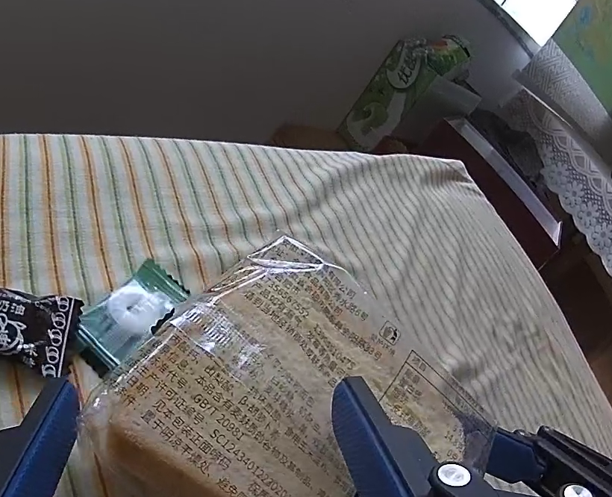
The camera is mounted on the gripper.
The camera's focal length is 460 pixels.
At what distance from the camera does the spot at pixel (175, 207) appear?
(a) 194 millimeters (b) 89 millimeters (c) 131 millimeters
(a)
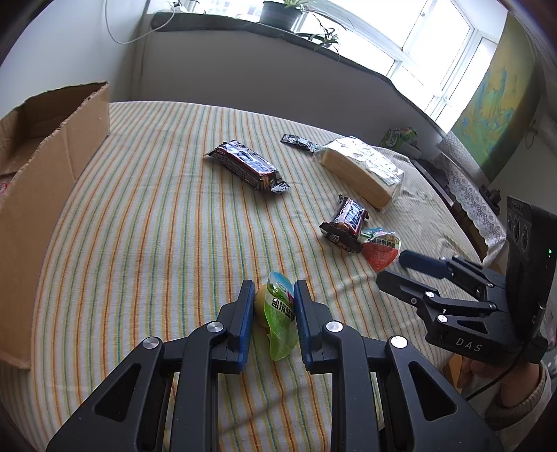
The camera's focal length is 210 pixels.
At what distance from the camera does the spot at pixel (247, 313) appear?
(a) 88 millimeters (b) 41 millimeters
(a)
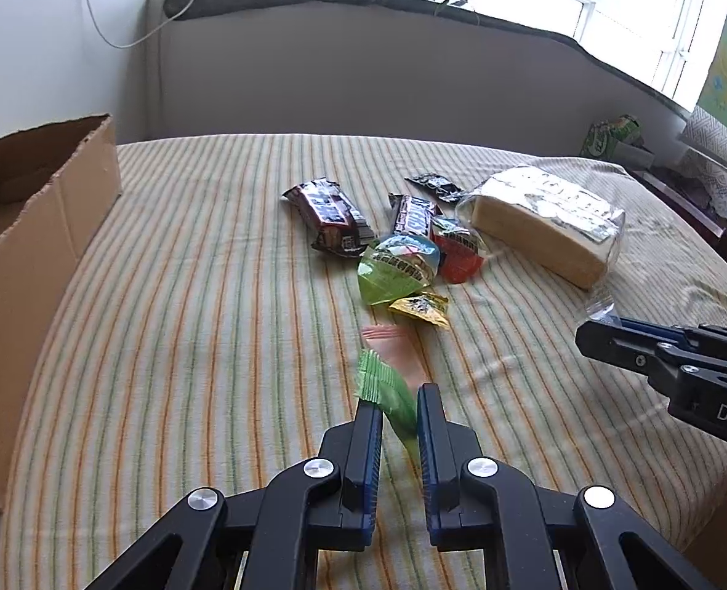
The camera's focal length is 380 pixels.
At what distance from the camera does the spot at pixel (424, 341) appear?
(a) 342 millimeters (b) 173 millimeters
(b)
